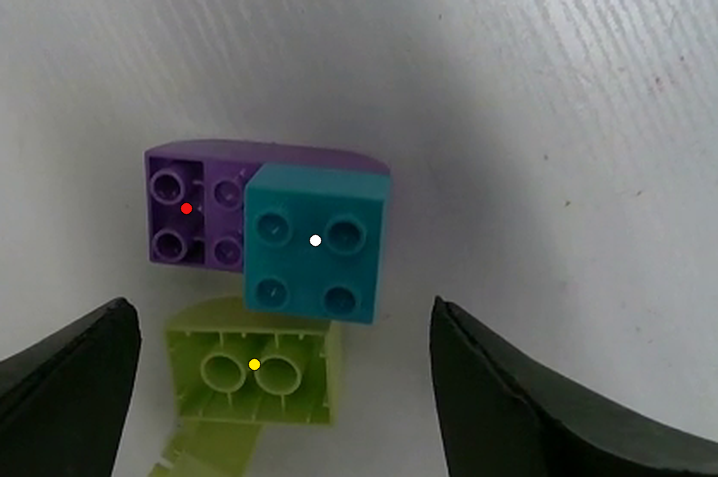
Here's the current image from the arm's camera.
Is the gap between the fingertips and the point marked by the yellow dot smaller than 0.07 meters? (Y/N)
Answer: Y
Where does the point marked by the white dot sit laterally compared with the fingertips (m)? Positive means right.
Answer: 0.007
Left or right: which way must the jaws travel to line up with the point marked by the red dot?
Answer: left
